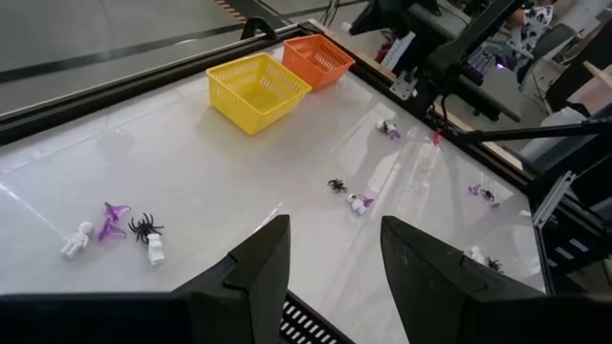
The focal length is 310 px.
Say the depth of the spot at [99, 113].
15.4 inches.
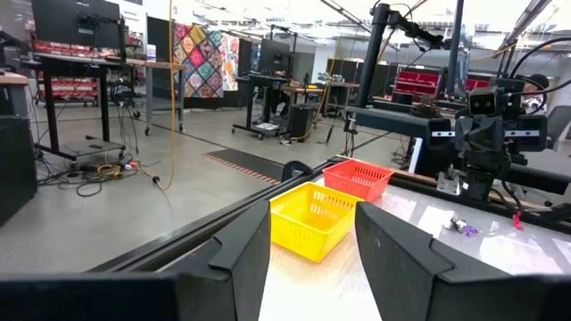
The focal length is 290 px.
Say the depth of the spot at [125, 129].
157.0 inches.
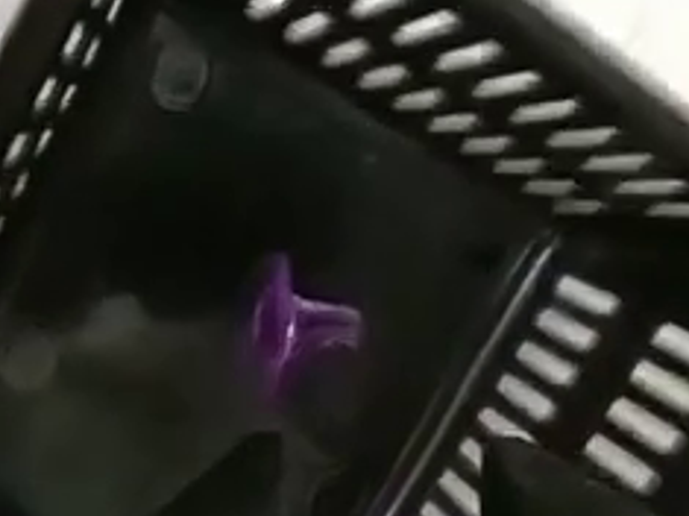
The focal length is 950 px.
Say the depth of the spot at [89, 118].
5.8 inches.
